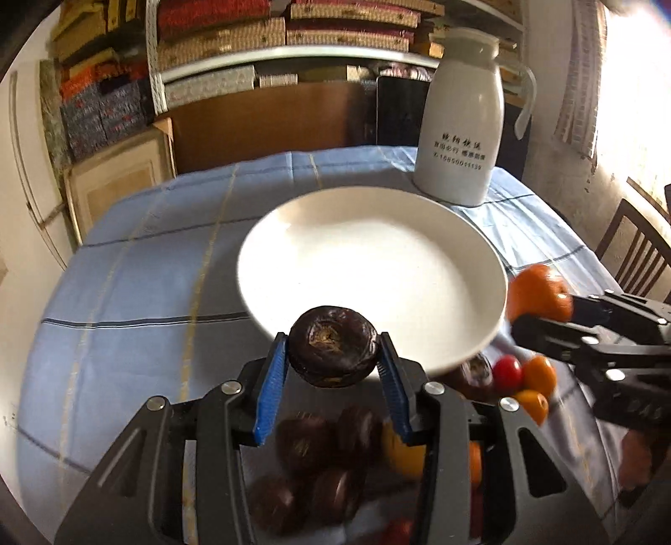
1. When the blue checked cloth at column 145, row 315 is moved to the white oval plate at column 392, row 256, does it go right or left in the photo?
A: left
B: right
B: right
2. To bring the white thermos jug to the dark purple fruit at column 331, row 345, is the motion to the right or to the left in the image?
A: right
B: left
B: left
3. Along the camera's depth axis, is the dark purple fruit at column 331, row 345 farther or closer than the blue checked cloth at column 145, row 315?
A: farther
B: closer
B: closer
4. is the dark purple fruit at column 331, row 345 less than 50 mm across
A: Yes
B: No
A: Yes
